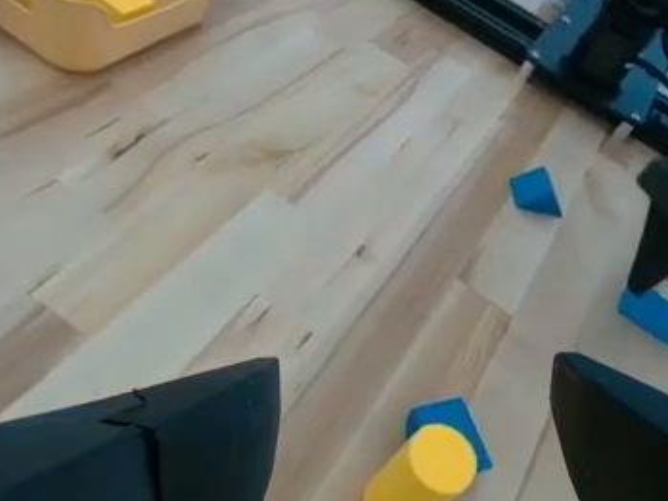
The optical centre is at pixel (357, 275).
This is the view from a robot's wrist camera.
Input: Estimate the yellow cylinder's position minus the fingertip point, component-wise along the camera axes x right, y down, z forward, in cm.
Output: (1.7, 6.1, 13.8)
